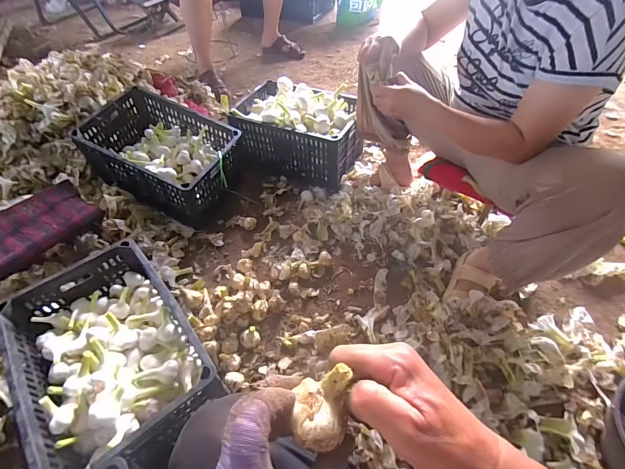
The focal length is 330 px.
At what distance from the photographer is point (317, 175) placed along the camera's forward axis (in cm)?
117.8

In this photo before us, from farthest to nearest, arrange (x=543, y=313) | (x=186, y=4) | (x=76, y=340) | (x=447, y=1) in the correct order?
(x=186, y=4)
(x=543, y=313)
(x=447, y=1)
(x=76, y=340)

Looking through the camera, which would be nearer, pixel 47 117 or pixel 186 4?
pixel 47 117

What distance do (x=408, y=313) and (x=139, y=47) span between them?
2380 millimetres

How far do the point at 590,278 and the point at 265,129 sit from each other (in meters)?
1.09

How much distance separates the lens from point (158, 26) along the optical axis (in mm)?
2228

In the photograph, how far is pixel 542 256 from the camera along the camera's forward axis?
2.112ft

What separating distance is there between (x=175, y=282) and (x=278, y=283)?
30.4cm

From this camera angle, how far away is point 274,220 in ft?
3.58

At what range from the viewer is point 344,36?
2.29 metres

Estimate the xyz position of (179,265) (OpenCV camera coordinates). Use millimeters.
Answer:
(-408, 97, 1009)

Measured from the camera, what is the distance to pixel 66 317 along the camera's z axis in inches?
29.88

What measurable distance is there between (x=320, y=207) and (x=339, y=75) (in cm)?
104.0

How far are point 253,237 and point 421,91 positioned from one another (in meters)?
0.65

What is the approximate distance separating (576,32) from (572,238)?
0.36 m

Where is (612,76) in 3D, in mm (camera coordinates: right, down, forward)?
(544, -287, 595)

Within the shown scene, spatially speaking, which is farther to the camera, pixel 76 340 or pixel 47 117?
pixel 47 117

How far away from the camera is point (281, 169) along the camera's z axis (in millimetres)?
1240

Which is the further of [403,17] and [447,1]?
[403,17]

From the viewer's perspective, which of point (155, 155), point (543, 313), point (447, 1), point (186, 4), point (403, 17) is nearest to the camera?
point (447, 1)

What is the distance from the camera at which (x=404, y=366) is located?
0.24 m

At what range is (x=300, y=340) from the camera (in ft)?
2.79

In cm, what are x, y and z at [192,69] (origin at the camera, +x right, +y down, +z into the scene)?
(-69.0, -94.5, 188.1)
